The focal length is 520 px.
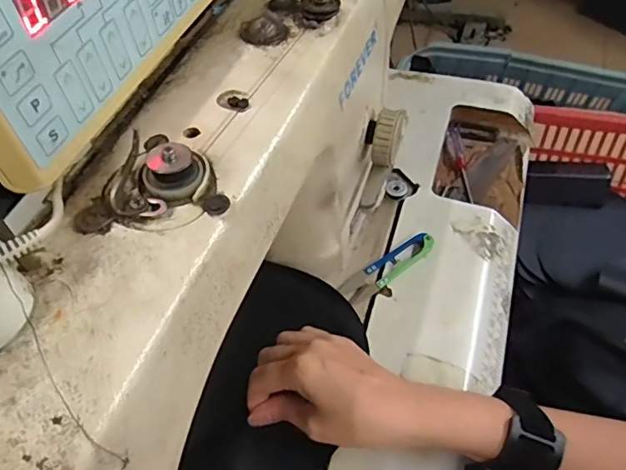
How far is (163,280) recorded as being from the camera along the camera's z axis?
0.211 metres

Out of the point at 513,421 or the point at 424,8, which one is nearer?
the point at 513,421

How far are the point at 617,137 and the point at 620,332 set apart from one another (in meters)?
0.289

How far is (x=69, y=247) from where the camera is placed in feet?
0.719

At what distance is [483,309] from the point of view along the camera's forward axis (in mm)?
453

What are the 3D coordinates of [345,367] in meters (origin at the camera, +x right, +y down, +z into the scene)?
(0.021, 0.089, 0.349)

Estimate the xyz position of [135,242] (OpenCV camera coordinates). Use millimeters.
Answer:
(-74, 3, 219)

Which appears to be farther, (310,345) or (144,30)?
(310,345)

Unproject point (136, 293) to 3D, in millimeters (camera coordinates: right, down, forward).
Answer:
(-70, 23, 206)

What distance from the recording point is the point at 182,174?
237mm

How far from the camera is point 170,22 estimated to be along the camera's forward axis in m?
0.288

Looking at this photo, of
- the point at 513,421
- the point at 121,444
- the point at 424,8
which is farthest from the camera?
the point at 424,8

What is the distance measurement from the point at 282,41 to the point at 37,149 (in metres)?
0.159

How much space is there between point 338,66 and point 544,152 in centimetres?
58.7

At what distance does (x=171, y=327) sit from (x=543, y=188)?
697 mm

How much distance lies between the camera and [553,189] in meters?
0.772

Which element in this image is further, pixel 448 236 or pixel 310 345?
pixel 448 236

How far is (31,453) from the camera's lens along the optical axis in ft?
0.555

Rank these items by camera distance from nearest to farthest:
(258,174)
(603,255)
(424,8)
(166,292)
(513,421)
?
(166,292)
(258,174)
(513,421)
(603,255)
(424,8)

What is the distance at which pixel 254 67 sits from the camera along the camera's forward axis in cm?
29.6

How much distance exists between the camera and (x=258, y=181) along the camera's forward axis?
255mm

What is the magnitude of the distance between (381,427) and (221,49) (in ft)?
0.829

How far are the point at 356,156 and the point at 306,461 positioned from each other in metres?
0.231
